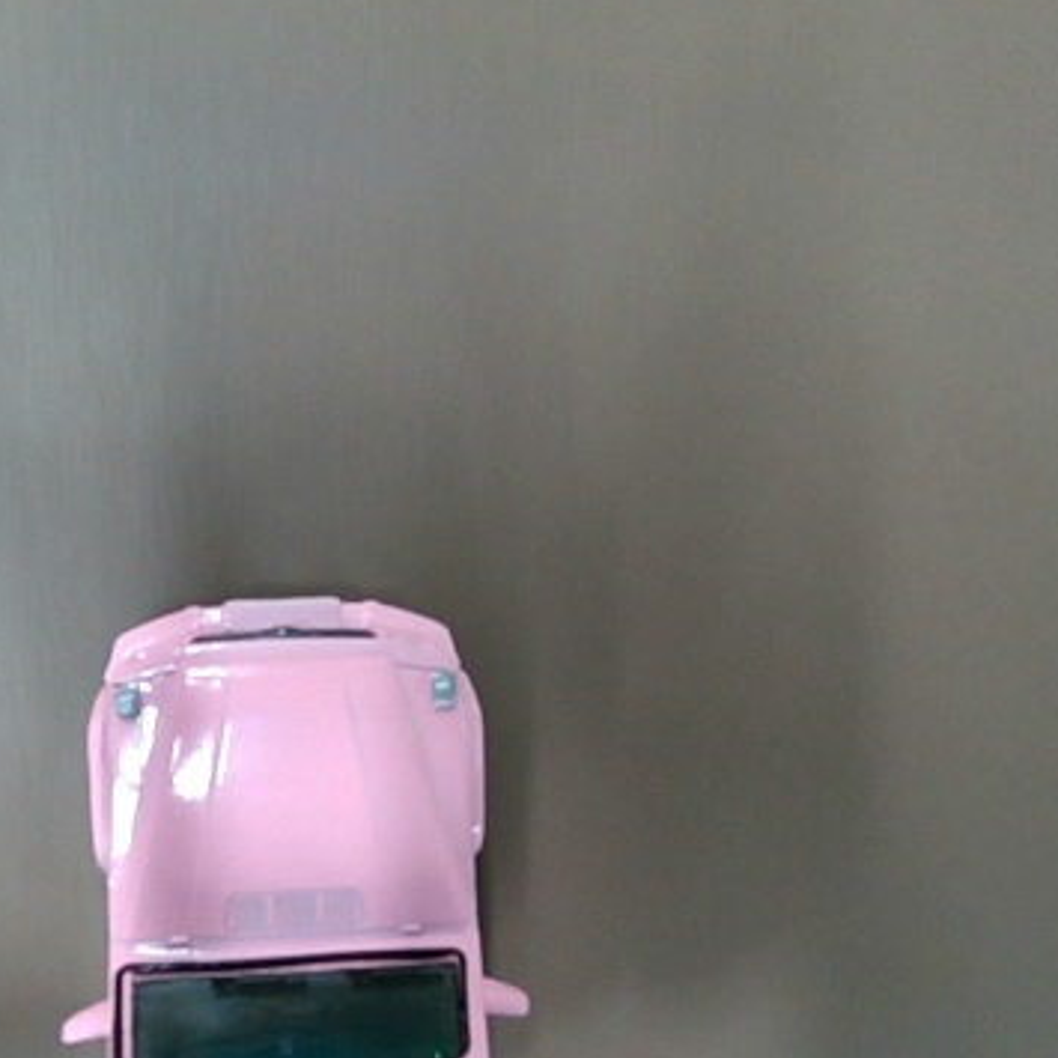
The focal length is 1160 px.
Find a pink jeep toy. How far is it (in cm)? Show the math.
Location: (287, 749)
Opposite edges: (97, 854), (480, 823)
Size in pixels = √((480 - 97)² + (854 - 823)²) = 384 px
Actual size ≈ 5.0 cm
Depth = focal length × actual size / size in pixels = 1160 × 5.0 / 384 = 15.1 cm
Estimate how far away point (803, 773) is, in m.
0.179
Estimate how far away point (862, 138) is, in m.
0.166
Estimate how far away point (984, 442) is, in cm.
17.5
